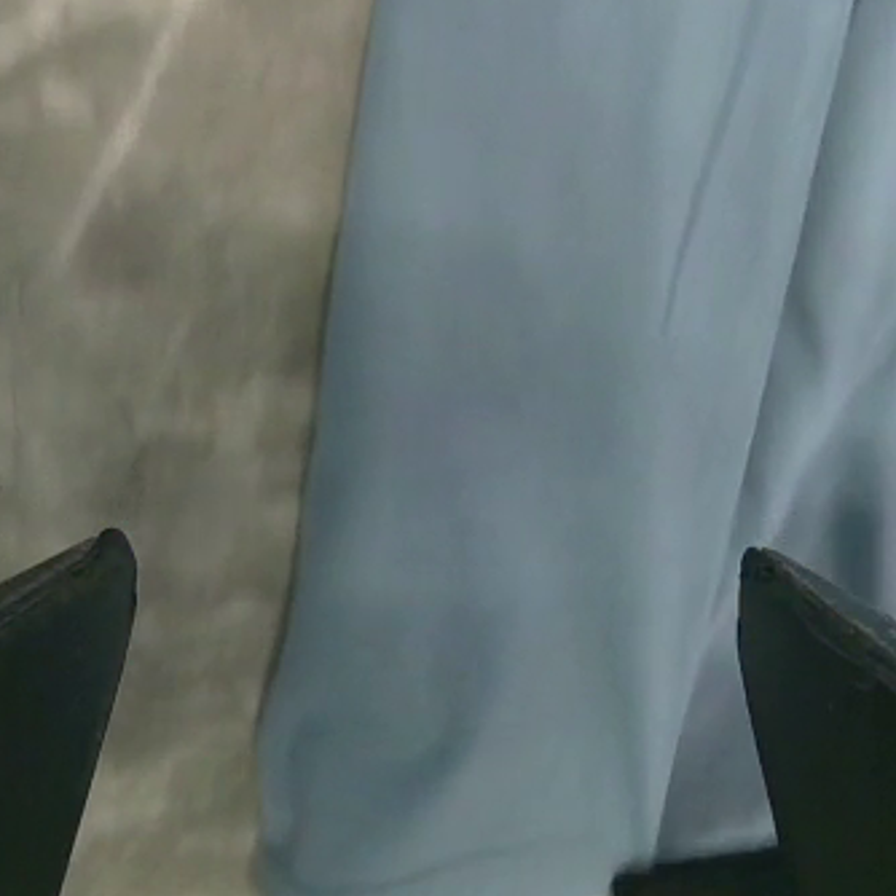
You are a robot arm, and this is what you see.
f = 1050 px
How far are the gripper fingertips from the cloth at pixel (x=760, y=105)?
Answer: 172 mm.
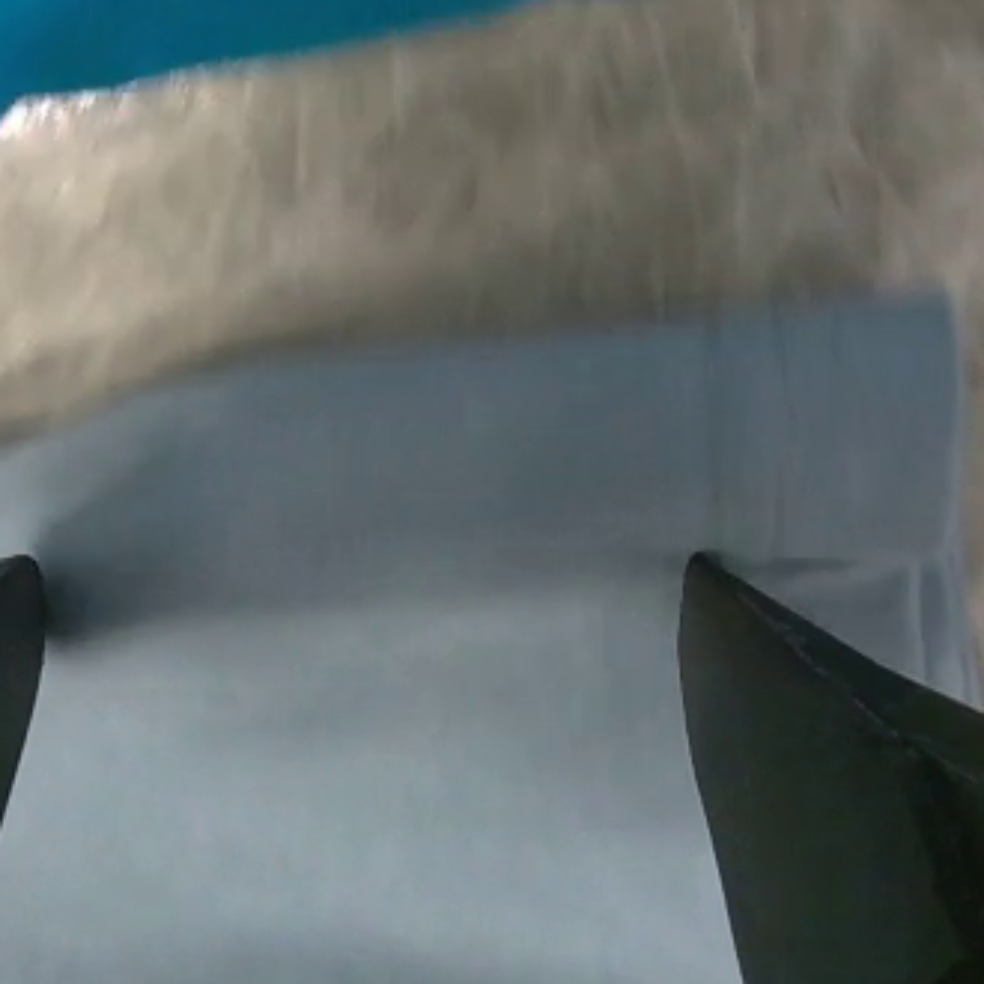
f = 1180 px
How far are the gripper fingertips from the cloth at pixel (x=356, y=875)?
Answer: 50 mm.
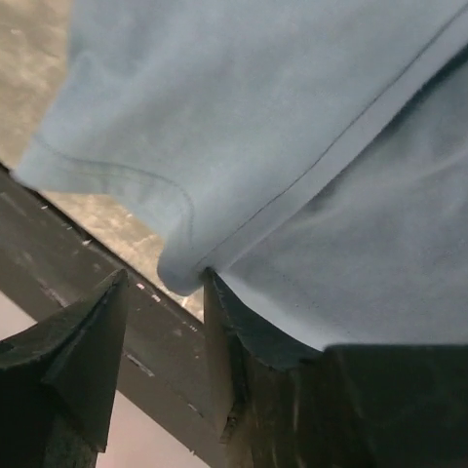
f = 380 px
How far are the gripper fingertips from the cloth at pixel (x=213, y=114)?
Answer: 64 mm.
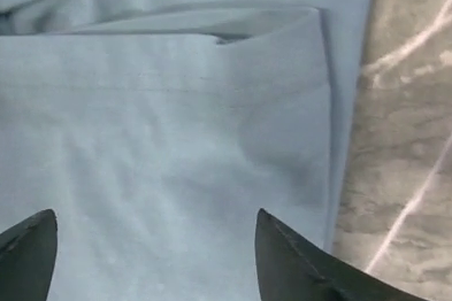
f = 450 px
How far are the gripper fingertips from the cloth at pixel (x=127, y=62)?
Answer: 89 mm.
